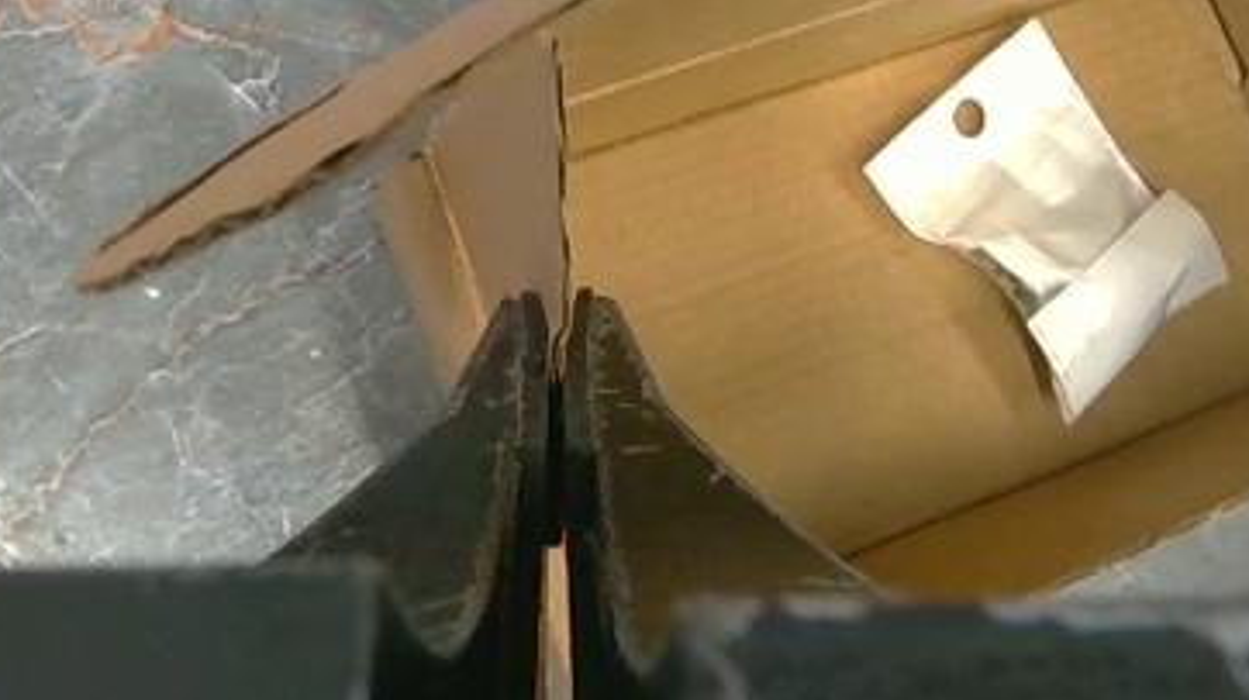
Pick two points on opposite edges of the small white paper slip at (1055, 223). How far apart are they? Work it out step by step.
Physical size ~ 6.0 cm
Opposite edges: (947, 94), (1151, 337)
Size in pixels = sqrt((1151 - 947)**2 + (337 - 94)**2) = 317 px
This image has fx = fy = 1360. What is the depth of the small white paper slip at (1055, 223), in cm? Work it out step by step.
Depth = focal length * physical size / size in pixels = 1360 * 6.0 / 317 = 25.7 cm
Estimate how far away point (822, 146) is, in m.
0.257
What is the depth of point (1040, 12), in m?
0.268
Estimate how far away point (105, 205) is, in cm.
23.1
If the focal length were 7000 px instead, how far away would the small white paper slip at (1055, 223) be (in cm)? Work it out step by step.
Depth = focal length * physical size / size in pixels = 7000 * 6.0 / 317 = 132.5 cm
